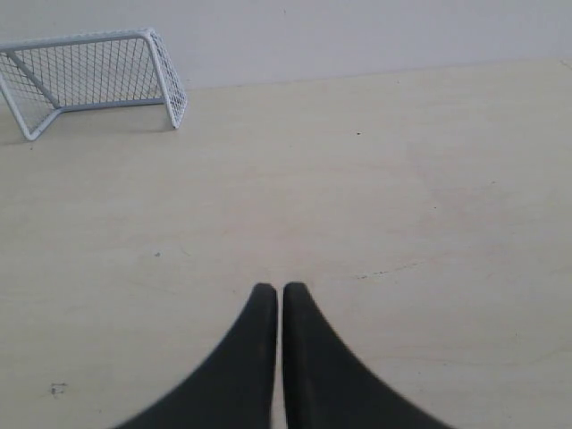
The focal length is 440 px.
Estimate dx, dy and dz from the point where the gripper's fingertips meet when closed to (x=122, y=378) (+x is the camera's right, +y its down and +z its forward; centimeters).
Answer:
(-10.8, 9.1, 17.8)

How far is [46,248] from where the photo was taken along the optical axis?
415 millimetres

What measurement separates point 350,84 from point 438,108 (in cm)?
14.1

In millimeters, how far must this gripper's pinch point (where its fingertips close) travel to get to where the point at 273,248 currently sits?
265

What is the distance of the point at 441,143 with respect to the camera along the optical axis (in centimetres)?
49.3

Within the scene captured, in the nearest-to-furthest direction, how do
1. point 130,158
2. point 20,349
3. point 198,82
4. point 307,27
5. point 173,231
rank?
1. point 20,349
2. point 173,231
3. point 130,158
4. point 307,27
5. point 198,82

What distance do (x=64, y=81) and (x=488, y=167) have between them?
0.572 meters

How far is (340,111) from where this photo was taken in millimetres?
581

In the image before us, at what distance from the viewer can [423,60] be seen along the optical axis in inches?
25.72

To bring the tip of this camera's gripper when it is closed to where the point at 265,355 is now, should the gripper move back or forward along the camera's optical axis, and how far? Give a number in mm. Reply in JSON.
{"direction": "back", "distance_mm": 40}

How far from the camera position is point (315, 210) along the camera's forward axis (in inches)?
16.54

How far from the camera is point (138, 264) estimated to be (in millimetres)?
385

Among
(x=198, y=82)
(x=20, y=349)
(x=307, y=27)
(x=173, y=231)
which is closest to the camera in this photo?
(x=20, y=349)

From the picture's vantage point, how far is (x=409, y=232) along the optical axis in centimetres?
38.3

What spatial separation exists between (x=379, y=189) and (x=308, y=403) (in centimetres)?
38.3

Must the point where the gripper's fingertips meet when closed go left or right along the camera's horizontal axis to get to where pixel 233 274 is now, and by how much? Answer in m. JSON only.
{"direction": "left", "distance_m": 0.042}

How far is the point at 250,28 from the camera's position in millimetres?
624

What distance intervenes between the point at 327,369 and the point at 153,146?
517 millimetres

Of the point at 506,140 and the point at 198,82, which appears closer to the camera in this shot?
the point at 506,140

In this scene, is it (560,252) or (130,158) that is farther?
(130,158)

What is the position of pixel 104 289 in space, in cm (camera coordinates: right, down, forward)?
(-14.9, 7.7, 36.5)

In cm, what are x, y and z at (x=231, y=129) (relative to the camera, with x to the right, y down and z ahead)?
(-6.8, -8.6, 57.0)

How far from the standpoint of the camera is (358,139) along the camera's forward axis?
0.518 metres

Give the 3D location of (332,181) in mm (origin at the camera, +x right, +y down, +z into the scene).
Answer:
(50, -15, 454)

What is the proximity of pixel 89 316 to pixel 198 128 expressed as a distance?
302 mm

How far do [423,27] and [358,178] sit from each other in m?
0.298

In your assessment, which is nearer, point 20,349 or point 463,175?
point 20,349
